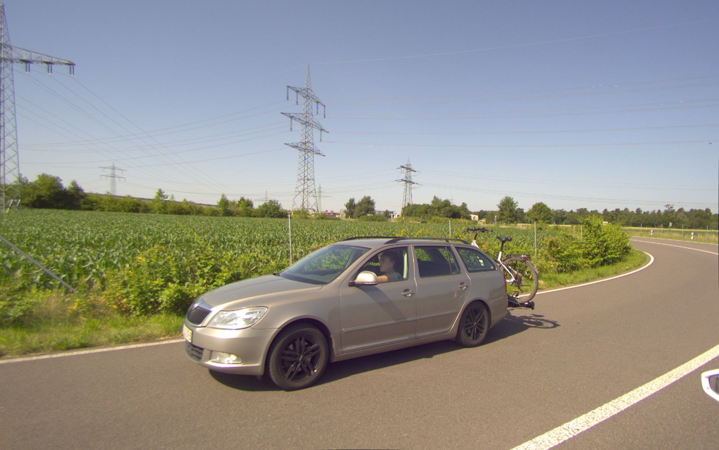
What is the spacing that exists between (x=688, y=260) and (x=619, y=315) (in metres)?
17.9

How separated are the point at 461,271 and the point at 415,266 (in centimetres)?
95

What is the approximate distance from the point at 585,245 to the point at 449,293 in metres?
15.9

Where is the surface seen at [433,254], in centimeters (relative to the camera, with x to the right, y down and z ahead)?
(102, 37, 530)

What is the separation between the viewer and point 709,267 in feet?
52.4

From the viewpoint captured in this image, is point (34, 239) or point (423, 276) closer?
point (423, 276)

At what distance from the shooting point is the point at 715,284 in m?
11.0

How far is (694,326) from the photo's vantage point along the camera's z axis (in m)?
6.07

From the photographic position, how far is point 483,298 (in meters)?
5.02

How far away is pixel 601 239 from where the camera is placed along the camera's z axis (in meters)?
18.7

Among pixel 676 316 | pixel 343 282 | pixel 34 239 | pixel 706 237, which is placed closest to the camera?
pixel 343 282

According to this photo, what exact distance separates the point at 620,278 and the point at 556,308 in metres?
6.99

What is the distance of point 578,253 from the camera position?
15515 mm

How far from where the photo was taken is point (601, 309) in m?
7.36

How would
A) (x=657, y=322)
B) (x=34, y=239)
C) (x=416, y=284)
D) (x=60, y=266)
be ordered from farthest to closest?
(x=34, y=239) → (x=60, y=266) → (x=657, y=322) → (x=416, y=284)

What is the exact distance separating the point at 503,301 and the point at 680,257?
23057 mm

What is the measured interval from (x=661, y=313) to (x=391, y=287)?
20.2 feet

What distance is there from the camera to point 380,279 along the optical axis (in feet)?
14.0

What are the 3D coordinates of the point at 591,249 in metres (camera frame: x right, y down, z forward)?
(10.59, 0.96, 17.03)

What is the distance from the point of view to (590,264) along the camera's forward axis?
56.4 feet

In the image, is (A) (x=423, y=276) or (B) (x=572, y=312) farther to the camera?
(B) (x=572, y=312)

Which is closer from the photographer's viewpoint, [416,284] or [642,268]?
[416,284]

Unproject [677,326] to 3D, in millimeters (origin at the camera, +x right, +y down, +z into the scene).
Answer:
(5163, 1557, 6038)
